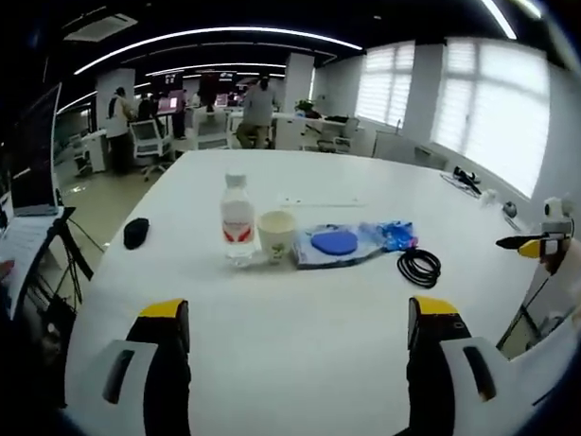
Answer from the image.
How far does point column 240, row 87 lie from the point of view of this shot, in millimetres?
4938 millimetres.
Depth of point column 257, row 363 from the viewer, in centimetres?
21.6 centimetres.
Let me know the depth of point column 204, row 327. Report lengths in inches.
9.8 inches.
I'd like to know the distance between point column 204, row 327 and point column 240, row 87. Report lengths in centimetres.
635.3 centimetres.
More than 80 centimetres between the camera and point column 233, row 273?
No.
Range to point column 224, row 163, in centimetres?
83.3 centimetres.
